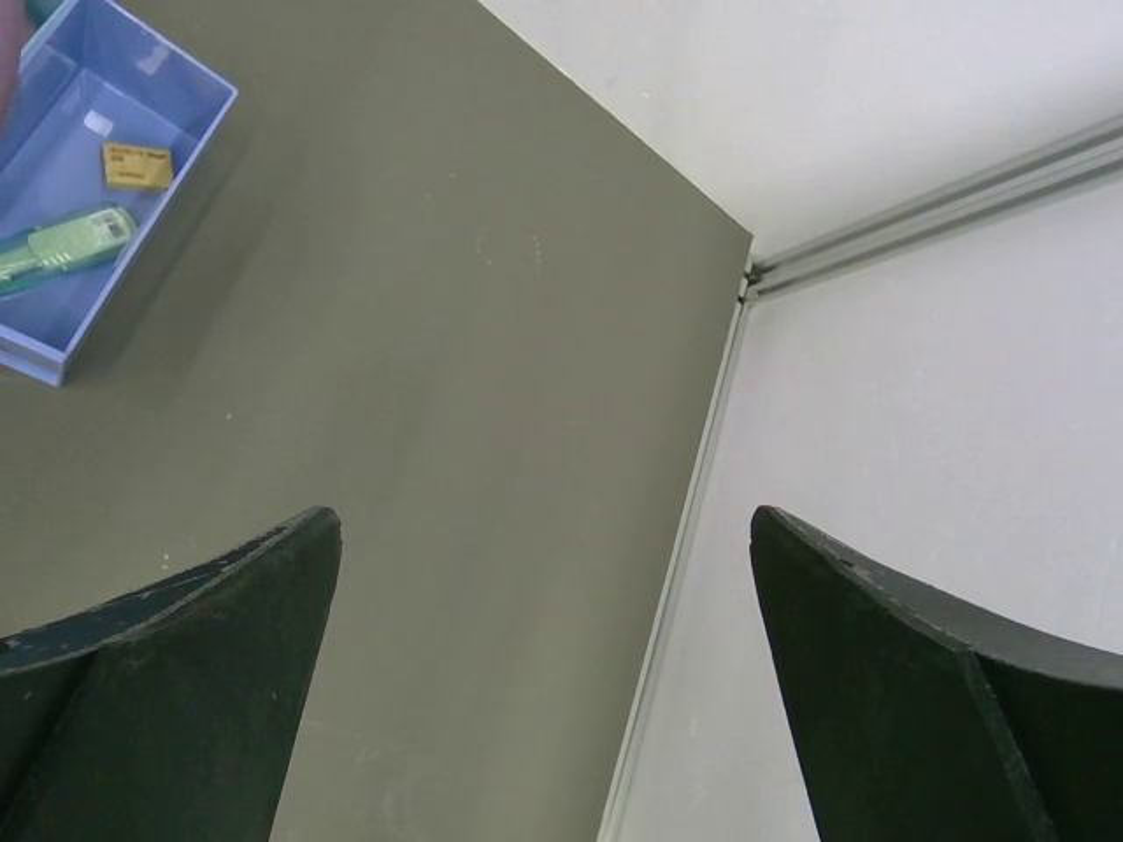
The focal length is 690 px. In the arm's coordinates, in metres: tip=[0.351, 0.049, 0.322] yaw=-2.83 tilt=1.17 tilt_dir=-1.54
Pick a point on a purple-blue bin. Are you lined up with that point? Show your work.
Purple-blue bin: pixel (79, 106)
Going straight down, the gripper lands at: (256, 552)
Gap right in the image ≈ -0.117 m
Gap up in the image ≈ 0.236 m
Image right, in the arm's axes = (cos(yaw), sin(yaw)) = (cos(-2.83), sin(-2.83)) = (-0.952, -0.307)
Image up, in the arm's axes = (-sin(yaw), cos(yaw)) = (0.307, -0.952)
Move = gap right × image right + gap up × image up = -0.117 × (-0.952, -0.307) + 0.236 × (0.307, -0.952) = (0.184, -0.189) m
Target = tip + move = (0.351, 0.049) + (0.184, -0.189) = (0.535, -0.140) m
Distance to move = √(0.184² + (-0.189)²) = 0.264 m
Lined up (within 0.02 m)? 0.264 ≥ 0.02, so no
